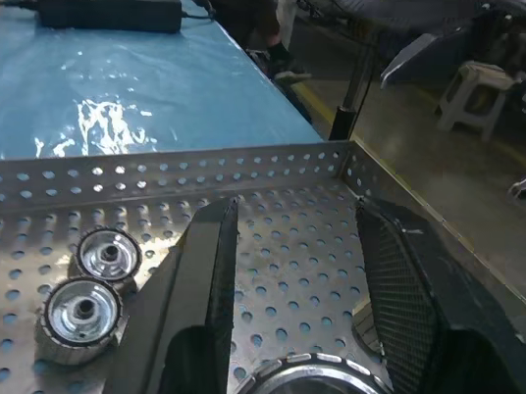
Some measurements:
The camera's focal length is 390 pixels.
A gripper closing on the ridged silver roller seen at (78, 319) needs an opening of about 36 millimetres.
